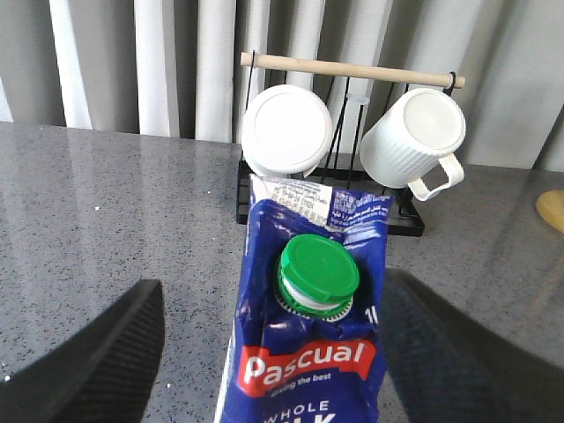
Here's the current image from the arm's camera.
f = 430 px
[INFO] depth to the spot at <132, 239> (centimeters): 44.7
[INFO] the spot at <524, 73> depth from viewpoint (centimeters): 61.4
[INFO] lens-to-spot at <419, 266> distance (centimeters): 46.4
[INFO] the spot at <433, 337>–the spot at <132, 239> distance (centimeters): 40.7
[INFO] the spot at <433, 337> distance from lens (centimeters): 8.6
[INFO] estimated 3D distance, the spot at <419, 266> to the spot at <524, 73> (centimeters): 34.8
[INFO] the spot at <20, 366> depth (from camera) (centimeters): 31.6
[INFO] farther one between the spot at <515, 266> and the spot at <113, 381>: spot at <515, 266>
